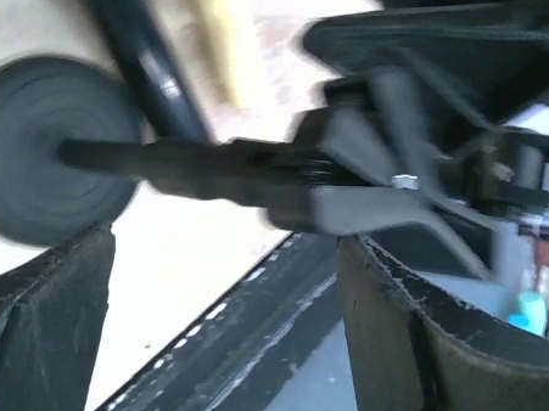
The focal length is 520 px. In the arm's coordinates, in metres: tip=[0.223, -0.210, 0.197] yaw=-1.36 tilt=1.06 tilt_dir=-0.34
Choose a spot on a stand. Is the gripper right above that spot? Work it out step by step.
Stand: at (44, 148)
Where the gripper would land: (9, 191)
Error right in the picture ≈ 0.018 m
Error up in the picture ≈ 0.022 m
Picture right, in the arm's axes = (cos(yaw), sin(yaw)) = (cos(-1.36), sin(-1.36)) = (0.209, -0.978)
Picture up, in the arm's axes = (-sin(yaw), cos(yaw)) = (0.978, 0.209)
Move = error right × picture right + error up × picture up = 0.018 × (0.209, -0.978) + 0.022 × (0.978, 0.209) = (0.025, -0.013) m
Target = tip + move = (0.223, -0.210) + (0.025, -0.013) = (0.248, -0.223) m
Distance to move = √(0.025² + (-0.013)²) = 0.028 m
Lined up (within 0.02 m)? 0.028 ≥ 0.02, so no
